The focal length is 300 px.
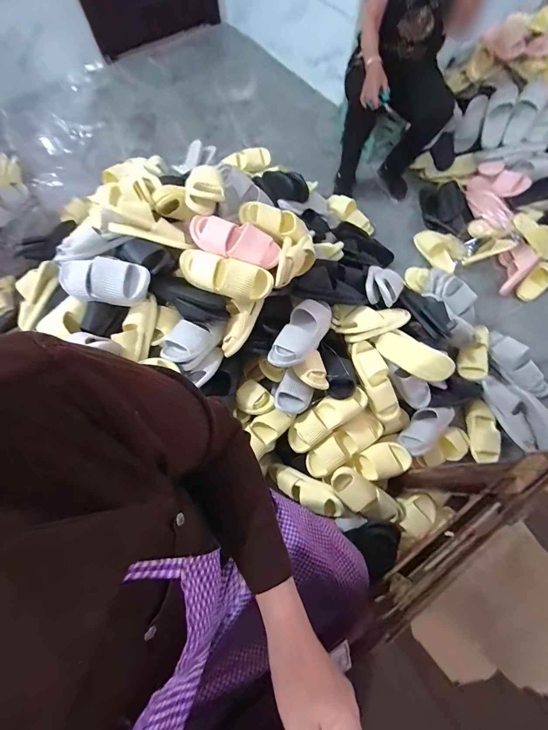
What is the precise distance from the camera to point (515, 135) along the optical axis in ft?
4.770

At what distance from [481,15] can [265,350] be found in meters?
2.055

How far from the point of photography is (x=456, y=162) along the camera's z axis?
1.565 metres

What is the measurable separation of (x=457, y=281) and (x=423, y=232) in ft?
1.479

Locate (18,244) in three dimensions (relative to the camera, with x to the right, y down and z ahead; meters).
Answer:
(-1.209, -0.568, 1.404)

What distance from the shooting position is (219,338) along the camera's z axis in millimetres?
967

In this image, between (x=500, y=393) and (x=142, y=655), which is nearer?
(x=142, y=655)

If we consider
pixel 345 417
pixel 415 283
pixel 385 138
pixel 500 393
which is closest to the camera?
pixel 345 417

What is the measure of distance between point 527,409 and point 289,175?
132.3 cm

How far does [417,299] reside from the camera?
106.8cm

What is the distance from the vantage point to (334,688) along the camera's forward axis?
9.81 inches

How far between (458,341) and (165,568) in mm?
1366

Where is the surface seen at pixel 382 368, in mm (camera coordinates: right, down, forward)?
(369, 11, 1011)

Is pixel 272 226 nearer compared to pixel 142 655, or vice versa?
pixel 142 655

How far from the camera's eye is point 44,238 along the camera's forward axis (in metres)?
1.391

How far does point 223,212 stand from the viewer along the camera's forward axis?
0.962 metres

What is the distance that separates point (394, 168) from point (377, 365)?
1348mm

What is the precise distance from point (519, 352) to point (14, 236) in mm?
2293

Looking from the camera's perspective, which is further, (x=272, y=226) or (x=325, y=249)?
(x=325, y=249)

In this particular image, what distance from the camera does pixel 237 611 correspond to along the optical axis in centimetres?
45.6

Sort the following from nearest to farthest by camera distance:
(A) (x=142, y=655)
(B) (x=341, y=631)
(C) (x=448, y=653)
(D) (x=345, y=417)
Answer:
(A) (x=142, y=655), (C) (x=448, y=653), (B) (x=341, y=631), (D) (x=345, y=417)

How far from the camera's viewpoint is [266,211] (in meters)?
0.978

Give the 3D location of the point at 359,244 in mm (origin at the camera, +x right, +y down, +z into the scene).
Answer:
(412, -577, 1426)
